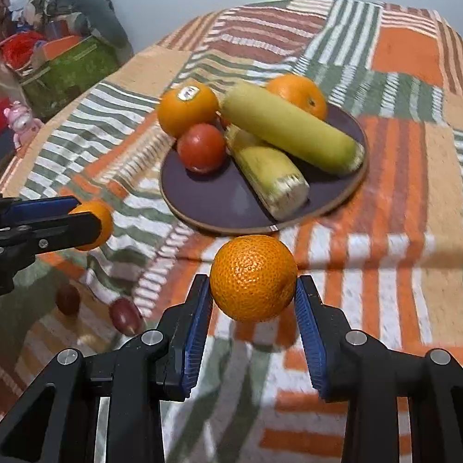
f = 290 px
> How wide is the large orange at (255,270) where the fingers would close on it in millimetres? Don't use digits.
Thirty-five millimetres.
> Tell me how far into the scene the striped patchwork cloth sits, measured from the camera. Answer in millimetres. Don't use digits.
One hundred forty-seven millimetres.
